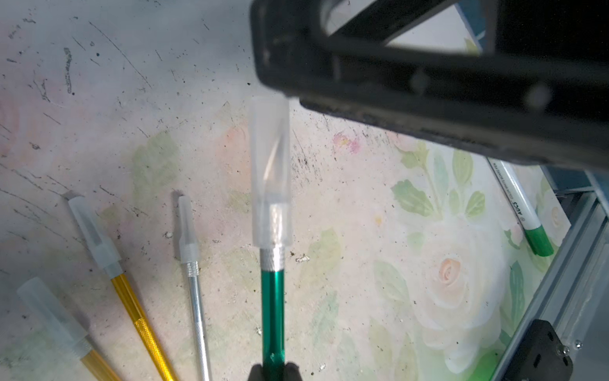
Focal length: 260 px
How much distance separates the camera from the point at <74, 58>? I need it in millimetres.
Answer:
151 mm
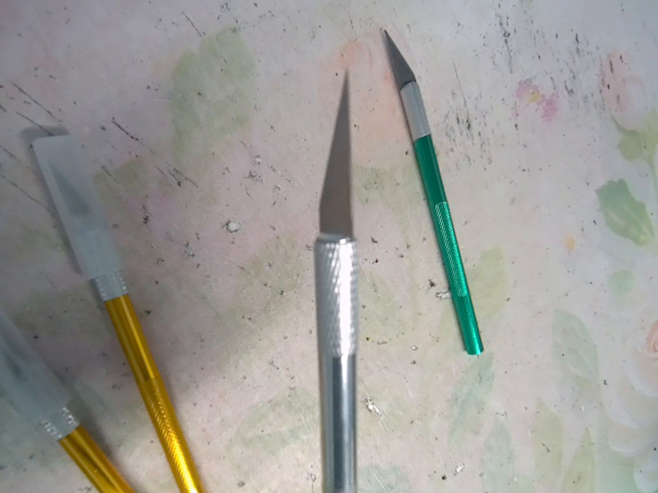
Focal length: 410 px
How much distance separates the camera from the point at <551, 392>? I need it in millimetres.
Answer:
200 mm
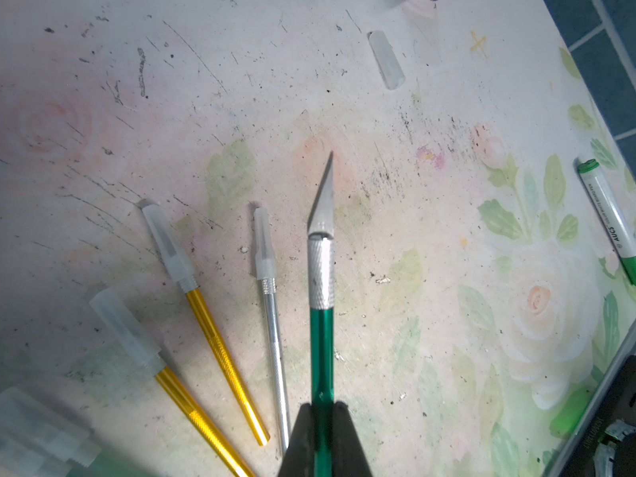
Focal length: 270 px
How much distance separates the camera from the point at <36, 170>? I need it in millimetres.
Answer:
137 mm
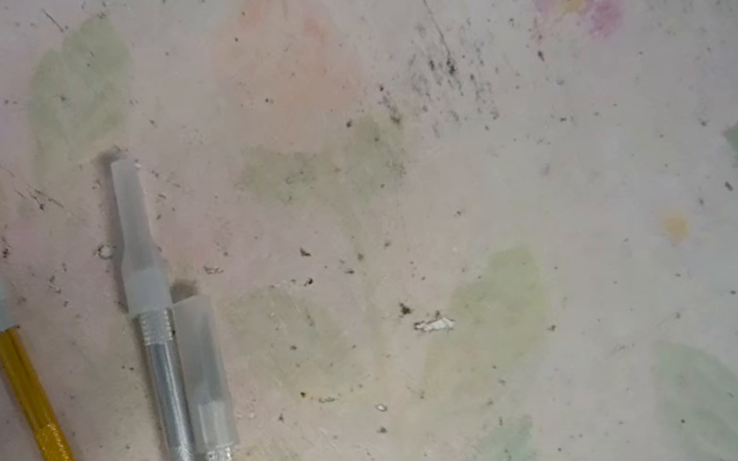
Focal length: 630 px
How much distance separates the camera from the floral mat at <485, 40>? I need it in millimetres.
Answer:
223 mm
